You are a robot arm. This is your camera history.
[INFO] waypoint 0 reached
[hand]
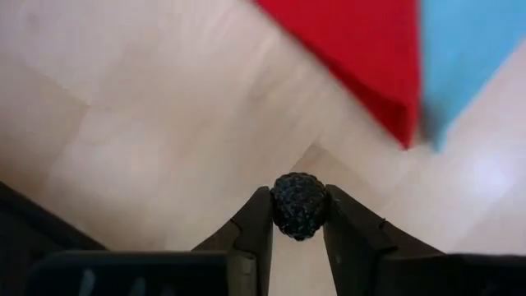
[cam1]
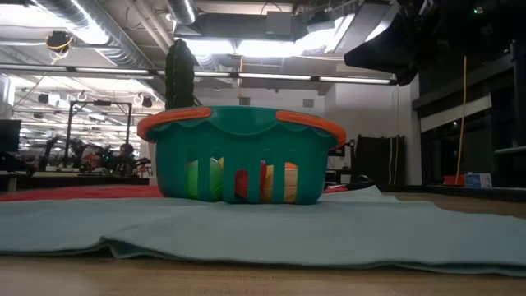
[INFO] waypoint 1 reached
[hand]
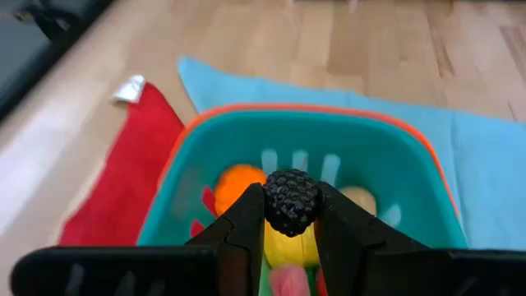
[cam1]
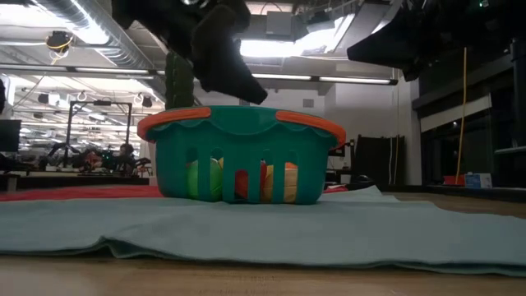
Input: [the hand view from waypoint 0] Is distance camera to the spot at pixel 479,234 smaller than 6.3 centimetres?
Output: No.
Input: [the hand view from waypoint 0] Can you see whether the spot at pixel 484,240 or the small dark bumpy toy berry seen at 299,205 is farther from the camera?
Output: spot at pixel 484,240
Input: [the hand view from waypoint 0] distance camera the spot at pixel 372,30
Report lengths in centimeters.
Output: 10.9
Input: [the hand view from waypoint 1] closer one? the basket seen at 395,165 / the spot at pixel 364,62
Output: basket seen at 395,165
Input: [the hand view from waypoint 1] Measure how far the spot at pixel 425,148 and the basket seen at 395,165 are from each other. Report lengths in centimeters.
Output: 2.5
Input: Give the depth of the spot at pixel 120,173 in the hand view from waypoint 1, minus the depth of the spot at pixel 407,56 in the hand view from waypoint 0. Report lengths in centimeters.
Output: 16.3
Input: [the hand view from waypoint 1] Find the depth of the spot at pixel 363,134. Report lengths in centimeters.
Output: 19.0
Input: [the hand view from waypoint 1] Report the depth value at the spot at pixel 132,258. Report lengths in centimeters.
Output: 3.4
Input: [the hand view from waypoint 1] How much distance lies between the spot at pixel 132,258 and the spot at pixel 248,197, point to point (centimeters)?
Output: 5.6
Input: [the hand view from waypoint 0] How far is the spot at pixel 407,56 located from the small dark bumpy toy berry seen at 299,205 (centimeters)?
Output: 7.9
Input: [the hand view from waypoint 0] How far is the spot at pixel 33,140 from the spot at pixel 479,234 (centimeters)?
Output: 22.8
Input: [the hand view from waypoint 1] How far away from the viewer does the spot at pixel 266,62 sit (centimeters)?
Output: 36.8
